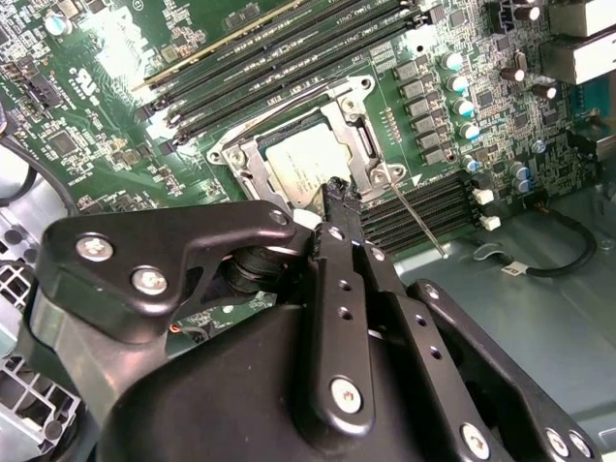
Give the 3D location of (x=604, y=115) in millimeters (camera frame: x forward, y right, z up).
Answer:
(208, 163, 63)

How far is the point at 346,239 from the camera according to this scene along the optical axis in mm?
126

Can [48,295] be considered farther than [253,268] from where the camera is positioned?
No

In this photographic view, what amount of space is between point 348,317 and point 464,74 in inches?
6.88

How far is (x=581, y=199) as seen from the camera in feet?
0.78

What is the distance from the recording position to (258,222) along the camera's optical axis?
0.356ft

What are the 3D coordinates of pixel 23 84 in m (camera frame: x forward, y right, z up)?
(0.198, -0.150, 0.077)

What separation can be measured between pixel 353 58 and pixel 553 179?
0.15m

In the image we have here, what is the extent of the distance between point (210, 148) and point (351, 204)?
102 mm

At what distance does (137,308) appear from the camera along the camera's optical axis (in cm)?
6.7

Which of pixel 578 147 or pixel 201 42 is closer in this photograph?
pixel 201 42

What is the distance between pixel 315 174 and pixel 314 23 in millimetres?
78

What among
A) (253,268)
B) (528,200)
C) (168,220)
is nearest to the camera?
(168,220)

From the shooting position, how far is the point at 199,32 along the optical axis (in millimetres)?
190

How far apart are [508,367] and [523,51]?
178mm

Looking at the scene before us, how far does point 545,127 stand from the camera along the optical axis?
22.2 cm

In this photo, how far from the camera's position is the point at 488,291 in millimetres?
219

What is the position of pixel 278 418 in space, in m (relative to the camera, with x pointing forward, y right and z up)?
(0.064, -0.005, -0.031)

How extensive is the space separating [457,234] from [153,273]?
0.22 m

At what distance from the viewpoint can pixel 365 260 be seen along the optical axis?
120mm

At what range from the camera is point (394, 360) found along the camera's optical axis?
87 mm

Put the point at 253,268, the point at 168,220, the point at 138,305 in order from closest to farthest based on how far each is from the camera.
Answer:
the point at 138,305 → the point at 168,220 → the point at 253,268

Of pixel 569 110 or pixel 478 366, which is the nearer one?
pixel 478 366
